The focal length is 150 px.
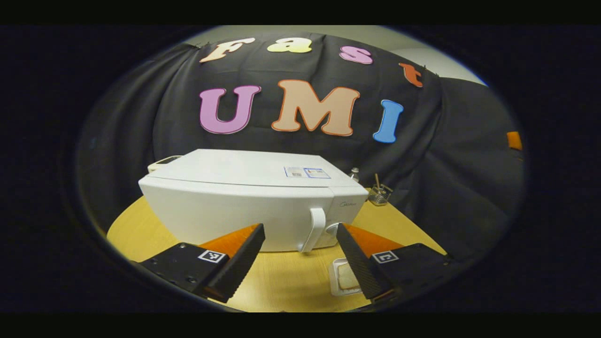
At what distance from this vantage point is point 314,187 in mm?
258

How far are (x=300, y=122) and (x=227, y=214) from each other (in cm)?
50.4

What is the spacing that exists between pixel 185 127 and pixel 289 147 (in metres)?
0.55

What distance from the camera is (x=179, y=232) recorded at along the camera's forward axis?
8.65 inches

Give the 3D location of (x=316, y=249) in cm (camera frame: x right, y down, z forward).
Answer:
(4.4, 24.0, 35.3)

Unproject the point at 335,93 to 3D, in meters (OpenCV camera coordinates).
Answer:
(0.154, -0.380, 0.550)

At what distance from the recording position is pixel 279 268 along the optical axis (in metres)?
0.28

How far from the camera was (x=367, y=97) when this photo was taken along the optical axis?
577 millimetres

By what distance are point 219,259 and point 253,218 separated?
168 mm

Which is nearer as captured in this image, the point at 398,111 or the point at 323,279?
the point at 323,279

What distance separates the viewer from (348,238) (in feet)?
0.39

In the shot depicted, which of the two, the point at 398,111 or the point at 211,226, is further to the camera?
the point at 398,111

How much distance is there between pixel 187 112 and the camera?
528mm

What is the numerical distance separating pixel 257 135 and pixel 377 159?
59.9cm

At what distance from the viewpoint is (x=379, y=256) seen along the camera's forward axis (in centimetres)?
7.3

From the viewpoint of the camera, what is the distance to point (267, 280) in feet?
0.77

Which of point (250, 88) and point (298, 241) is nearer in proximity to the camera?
point (298, 241)

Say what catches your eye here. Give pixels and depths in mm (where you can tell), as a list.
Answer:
- microwave oven [234, 206]: 212 mm
- table [281, 286]
